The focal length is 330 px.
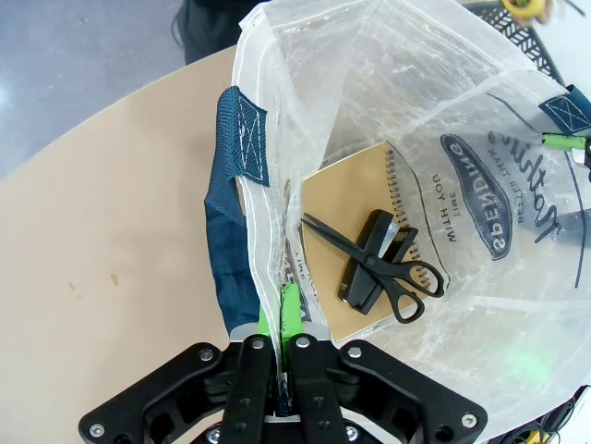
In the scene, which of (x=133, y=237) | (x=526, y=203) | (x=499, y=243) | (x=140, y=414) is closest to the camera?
(x=140, y=414)

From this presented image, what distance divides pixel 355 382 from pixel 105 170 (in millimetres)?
365

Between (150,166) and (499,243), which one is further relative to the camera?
(150,166)

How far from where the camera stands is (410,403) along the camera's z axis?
0.083 meters

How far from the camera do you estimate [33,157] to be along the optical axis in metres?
0.325

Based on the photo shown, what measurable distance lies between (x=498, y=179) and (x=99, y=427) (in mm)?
326

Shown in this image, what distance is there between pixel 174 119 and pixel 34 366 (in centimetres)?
36.4

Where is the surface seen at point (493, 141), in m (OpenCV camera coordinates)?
(0.171, -0.073, 0.247)

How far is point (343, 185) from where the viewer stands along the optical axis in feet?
1.166

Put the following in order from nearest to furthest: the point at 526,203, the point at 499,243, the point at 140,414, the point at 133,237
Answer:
1. the point at 140,414
2. the point at 526,203
3. the point at 499,243
4. the point at 133,237

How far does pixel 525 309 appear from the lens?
23.9 centimetres

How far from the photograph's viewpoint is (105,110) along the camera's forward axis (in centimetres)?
34.9

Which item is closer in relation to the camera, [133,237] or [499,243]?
[499,243]

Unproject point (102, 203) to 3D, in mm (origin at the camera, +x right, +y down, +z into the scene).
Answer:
(-224, -27, 343)

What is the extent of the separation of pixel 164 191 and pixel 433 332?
1.102 feet

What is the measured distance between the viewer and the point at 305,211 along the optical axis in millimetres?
345

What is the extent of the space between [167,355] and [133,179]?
0.678ft

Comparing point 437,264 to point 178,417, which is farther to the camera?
point 437,264

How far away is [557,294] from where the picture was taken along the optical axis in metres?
0.213

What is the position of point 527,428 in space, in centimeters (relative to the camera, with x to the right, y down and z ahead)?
(59.0, 51.2, 58.6)

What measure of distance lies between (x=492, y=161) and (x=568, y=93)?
12.7 centimetres

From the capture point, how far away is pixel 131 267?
1.138 ft

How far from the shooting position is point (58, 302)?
0.323 m
